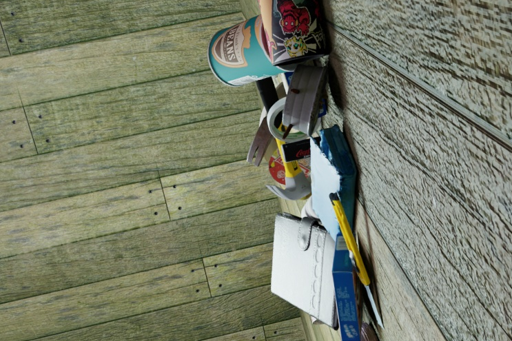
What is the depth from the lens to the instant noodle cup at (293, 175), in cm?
134.6
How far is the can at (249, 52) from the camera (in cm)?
99.3
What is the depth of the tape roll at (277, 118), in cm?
110.0
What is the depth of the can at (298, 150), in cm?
106.3
